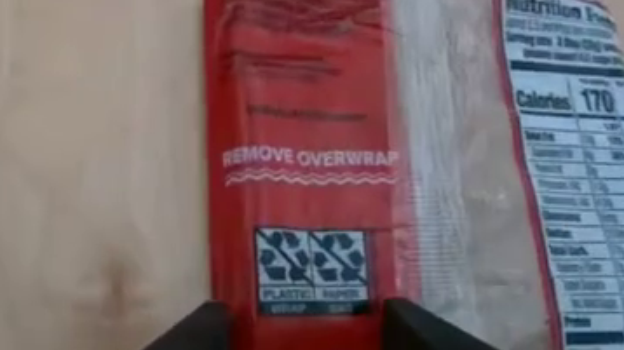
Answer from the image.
How distant is the red packet at column 311, row 216 from the gripper fingertips?
20 millimeters
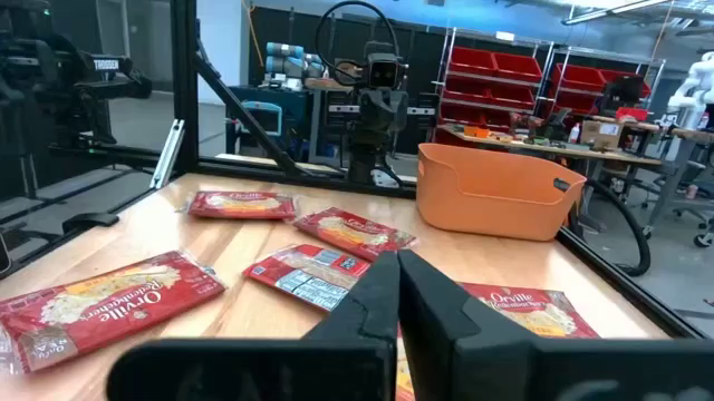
How distant is the red popcorn bag at column 65, row 319 from the gripper fingertips?
(a) 322 millimeters
(b) 151 millimeters
(a)
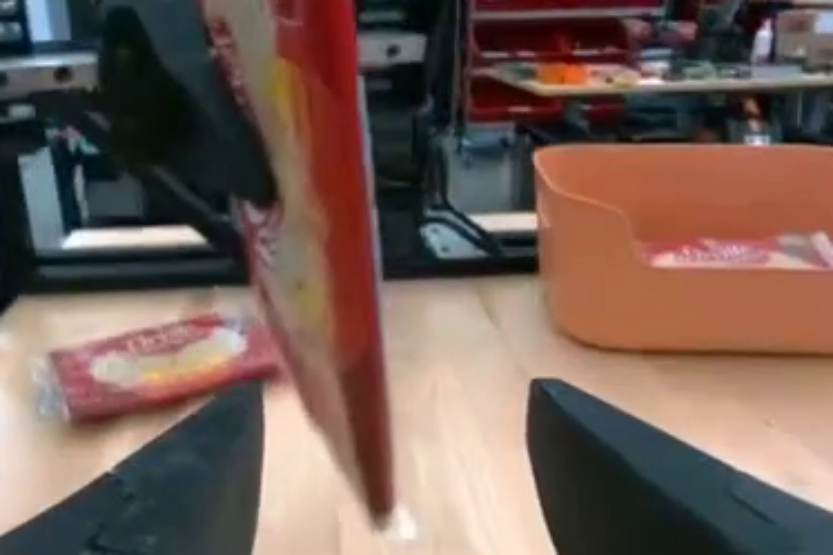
How distant is the red packet at column 154, row 366 from the gripper fingertips?
(a) 196 millimeters
(b) 282 millimeters
(c) 406 millimeters
(c)
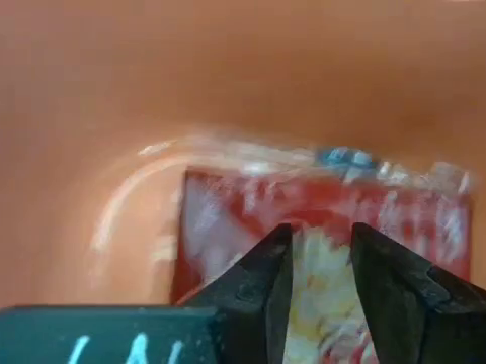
How distant is the face-up red butter popcorn packet at column 237, row 203 from the gripper fingertips?
(a) 59 millimeters
(b) 33 millimeters
(b)
